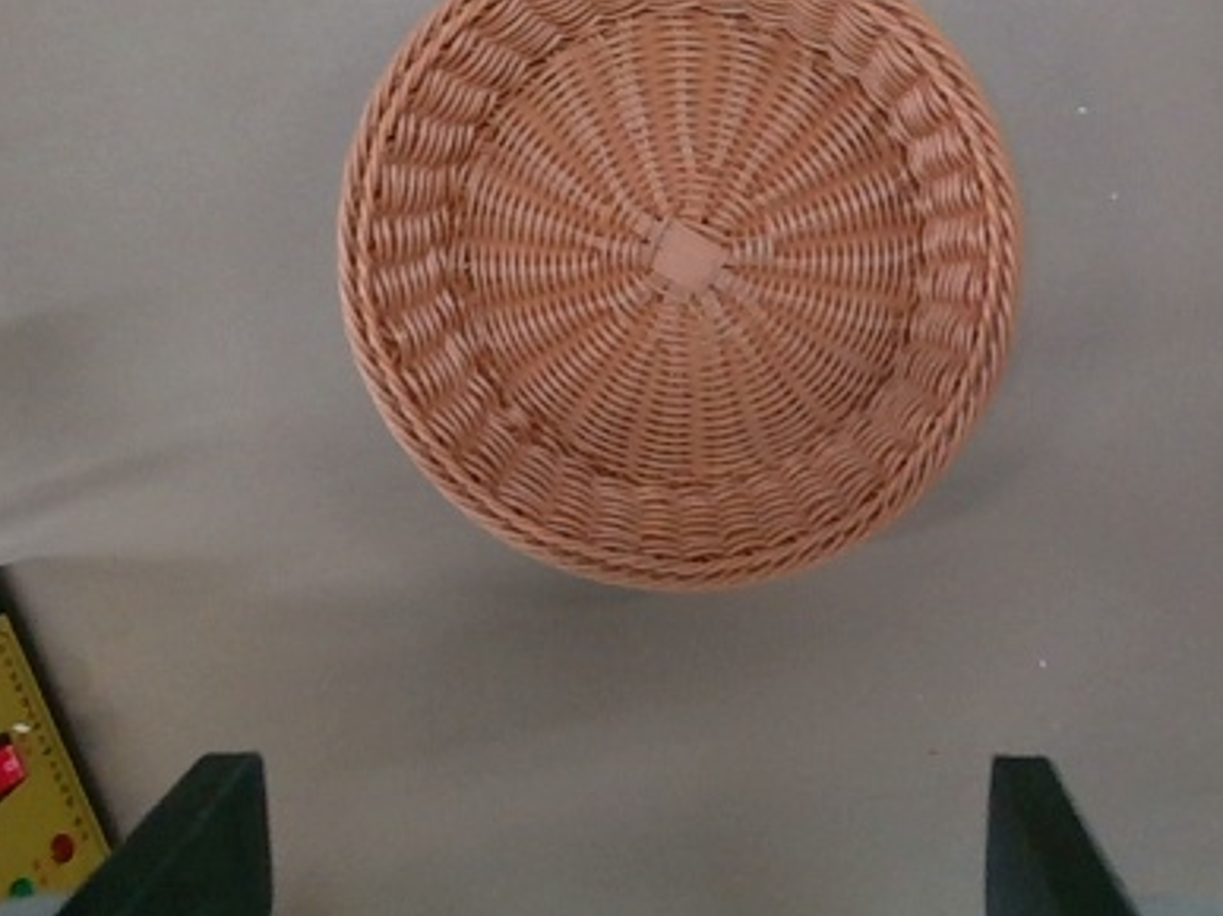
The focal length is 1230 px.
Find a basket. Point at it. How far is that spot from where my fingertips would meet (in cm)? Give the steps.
Where the fingertips would meet: pixel (638, 775), depth ~ 16.3 cm
Basket: pixel (681, 191), depth ~ 56.1 cm
Forward = object depth - fingertip depth = 56.1 - 16.3 = 39.8 cm
Right of the fingertips ~ -1.0 cm
Down from the fingertips ~ -14.0 cm
Distance = sqrt(forward**2 + right**2 + down**2) = sqrt(39.8**2 + (-1.0)**2 + (-14.0)**2) = 42.2 cm
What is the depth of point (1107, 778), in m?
0.64
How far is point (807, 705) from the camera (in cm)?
63.0
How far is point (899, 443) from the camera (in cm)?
55.7
